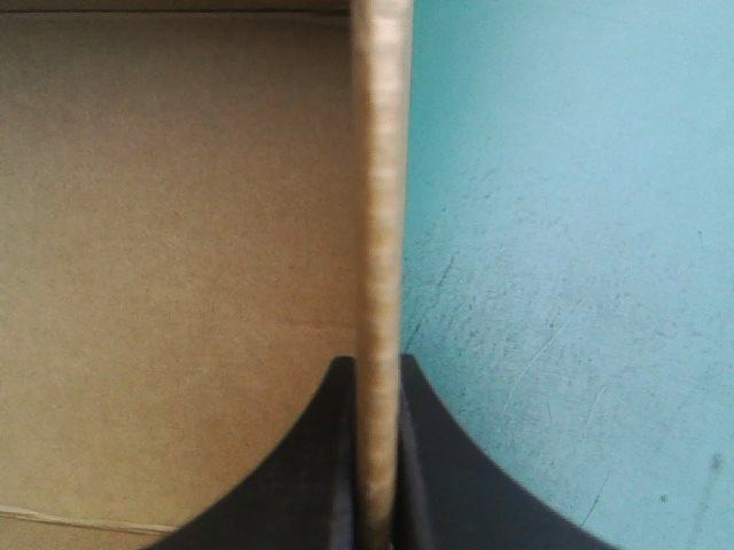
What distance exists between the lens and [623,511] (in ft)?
1.11

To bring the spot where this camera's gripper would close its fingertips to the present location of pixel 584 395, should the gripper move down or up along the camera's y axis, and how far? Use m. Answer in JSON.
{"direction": "down", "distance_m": 0.062}

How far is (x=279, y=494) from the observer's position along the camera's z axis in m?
0.07

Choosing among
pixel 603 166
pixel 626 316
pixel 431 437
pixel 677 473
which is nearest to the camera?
pixel 431 437

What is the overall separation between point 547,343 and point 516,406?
1.85 inches

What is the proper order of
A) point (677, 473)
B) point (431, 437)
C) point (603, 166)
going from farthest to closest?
point (603, 166) → point (677, 473) → point (431, 437)

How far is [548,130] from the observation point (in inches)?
17.10

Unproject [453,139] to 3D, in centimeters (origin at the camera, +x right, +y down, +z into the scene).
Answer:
(6.9, -8.5, 44.4)

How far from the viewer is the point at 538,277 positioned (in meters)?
0.40

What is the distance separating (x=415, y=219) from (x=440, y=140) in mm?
70

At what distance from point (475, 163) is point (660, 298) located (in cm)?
15.8

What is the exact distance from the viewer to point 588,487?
346 mm

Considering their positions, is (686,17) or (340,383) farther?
(686,17)

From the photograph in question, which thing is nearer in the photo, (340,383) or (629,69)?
(340,383)

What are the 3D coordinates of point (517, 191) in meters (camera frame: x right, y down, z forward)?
(0.113, -0.042, 0.421)

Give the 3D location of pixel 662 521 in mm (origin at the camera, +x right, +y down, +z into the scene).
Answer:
(172, 160, 333)

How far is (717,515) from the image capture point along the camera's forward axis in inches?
12.95

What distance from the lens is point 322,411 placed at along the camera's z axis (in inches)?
3.70

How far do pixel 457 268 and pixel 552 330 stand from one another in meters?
0.08

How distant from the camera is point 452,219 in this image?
0.42 meters

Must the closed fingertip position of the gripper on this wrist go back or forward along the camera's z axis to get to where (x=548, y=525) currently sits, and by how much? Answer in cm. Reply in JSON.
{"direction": "back", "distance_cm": 5.8}

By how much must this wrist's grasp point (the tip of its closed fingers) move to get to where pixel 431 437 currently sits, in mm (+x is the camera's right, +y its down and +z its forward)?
(9, -3, -36)

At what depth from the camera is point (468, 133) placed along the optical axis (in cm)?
44.4

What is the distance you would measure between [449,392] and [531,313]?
0.256 ft

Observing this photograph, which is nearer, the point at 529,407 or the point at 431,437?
the point at 431,437

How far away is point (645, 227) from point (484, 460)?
1.199 ft

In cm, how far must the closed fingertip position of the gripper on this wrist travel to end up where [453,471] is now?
4.7
